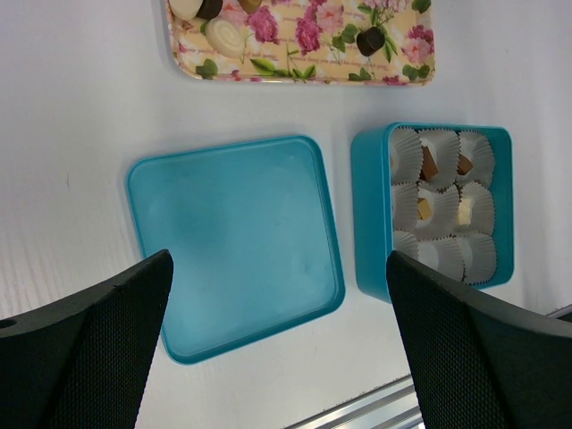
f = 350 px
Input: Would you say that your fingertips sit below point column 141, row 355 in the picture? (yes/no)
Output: No.
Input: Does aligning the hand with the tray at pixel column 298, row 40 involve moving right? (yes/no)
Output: yes
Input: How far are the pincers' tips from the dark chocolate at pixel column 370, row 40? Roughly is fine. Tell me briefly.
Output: Approximately 31 centimeters.
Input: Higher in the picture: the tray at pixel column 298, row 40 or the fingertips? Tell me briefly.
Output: The tray at pixel column 298, row 40 is higher in the picture.
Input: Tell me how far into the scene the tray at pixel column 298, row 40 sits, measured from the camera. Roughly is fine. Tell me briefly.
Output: 35 centimeters from the camera.
